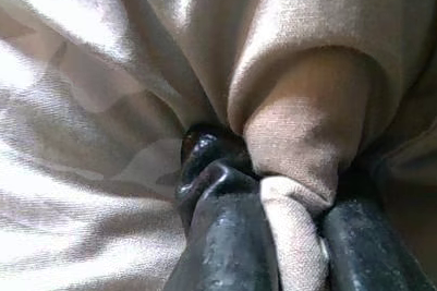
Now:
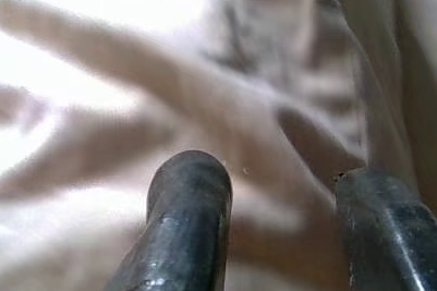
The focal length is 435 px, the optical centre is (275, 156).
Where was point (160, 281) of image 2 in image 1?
on the gripper
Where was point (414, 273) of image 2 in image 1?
on the gripper
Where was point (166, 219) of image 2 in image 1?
on the gripper
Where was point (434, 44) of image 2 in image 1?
out of view
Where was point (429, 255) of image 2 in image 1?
on the gripper
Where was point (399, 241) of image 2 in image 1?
on the gripper
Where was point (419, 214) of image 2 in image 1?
on the gripper
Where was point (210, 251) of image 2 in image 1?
on the gripper
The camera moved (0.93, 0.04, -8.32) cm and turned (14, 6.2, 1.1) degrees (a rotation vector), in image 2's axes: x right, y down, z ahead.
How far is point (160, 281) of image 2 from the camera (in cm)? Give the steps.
Match in image 1: it moves with the camera, so can't triangulate
Depth ≈ 5.9 cm
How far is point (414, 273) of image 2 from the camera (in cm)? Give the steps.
Match in image 1: it moves with the camera, so can't triangulate
Depth ≈ 6.2 cm
